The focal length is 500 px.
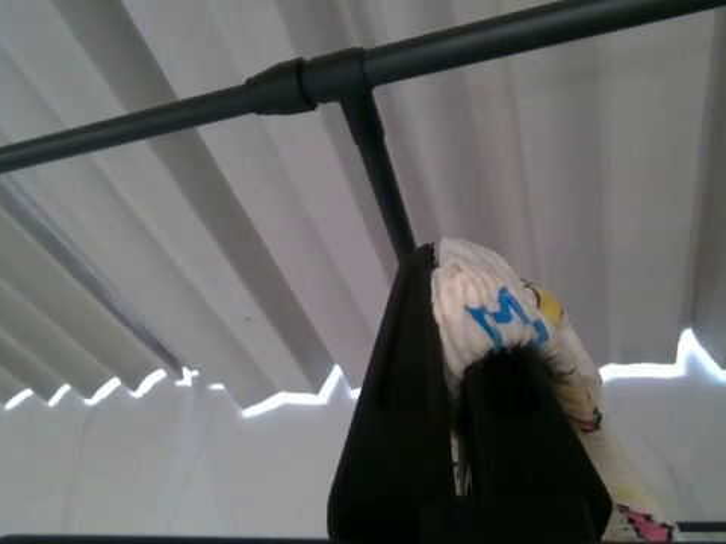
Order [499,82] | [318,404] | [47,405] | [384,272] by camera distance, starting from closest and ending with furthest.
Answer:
1. [499,82]
2. [384,272]
3. [318,404]
4. [47,405]

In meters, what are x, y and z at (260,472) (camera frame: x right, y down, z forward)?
(-0.285, 0.565, 1.393)

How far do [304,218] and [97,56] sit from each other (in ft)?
1.499

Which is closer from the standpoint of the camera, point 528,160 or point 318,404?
point 528,160

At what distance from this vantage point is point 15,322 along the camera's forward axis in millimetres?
1576

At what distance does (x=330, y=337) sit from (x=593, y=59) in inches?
35.40

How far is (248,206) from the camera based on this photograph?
3.441 ft

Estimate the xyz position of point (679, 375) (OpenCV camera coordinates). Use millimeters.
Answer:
(803, 263, 1183)

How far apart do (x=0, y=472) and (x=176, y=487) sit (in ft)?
2.411

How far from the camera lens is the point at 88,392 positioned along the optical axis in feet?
5.997

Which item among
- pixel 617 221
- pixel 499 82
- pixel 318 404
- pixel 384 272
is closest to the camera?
pixel 499 82

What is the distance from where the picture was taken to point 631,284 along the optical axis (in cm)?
104.9

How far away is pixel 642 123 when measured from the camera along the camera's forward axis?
0.796 m

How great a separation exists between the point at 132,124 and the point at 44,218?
1.121 metres

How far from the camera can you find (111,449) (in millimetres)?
1630

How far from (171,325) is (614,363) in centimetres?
119.6

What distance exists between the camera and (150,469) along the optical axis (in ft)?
5.010

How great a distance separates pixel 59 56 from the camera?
2.784 feet

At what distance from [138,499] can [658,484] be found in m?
1.393

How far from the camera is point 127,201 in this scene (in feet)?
3.501

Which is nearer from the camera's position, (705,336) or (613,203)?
(613,203)

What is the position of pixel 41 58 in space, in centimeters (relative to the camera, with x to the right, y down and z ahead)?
(-53.9, -36.0, 85.5)

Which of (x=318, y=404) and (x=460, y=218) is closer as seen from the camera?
(x=460, y=218)
